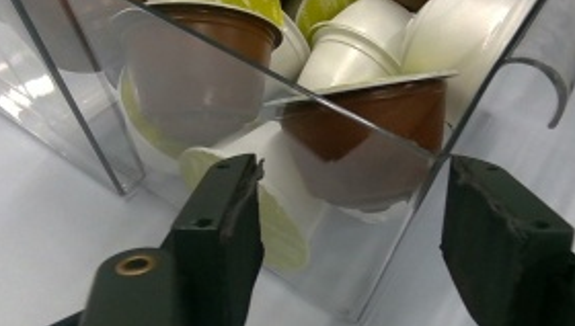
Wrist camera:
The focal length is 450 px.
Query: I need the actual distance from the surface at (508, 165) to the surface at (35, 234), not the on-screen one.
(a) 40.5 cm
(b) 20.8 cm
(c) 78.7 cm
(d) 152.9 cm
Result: b
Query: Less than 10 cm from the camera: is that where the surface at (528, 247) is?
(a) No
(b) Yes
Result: b
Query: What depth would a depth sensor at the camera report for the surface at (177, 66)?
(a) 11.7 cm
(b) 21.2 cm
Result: a
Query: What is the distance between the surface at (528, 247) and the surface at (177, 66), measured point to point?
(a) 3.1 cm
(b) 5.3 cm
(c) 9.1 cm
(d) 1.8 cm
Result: c
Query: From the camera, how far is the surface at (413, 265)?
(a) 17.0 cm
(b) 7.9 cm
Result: a
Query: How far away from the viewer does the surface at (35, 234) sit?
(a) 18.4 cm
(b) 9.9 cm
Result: a
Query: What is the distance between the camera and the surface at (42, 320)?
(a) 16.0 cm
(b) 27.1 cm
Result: a
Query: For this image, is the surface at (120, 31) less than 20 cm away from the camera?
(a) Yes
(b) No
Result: a
